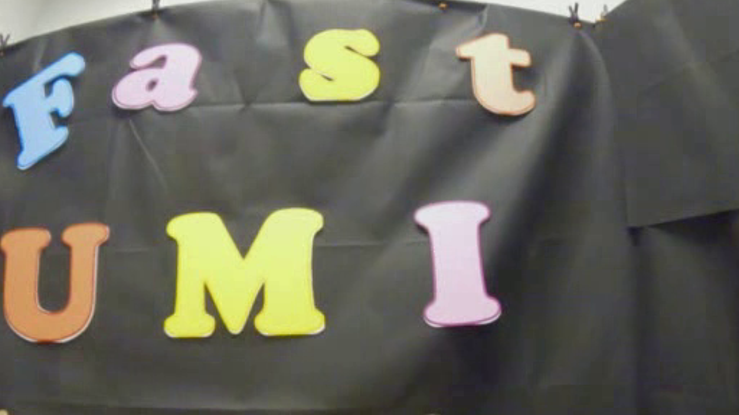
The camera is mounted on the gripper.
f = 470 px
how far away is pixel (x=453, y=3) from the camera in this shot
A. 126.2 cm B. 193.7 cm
A.
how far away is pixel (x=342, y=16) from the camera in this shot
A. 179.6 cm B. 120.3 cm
B.
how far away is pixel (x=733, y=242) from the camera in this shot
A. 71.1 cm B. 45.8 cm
A.
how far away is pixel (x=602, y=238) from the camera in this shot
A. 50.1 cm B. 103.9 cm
B.
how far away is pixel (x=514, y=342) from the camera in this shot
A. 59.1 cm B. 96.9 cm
B.
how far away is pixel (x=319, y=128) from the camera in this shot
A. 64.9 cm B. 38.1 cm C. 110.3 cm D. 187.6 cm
C.
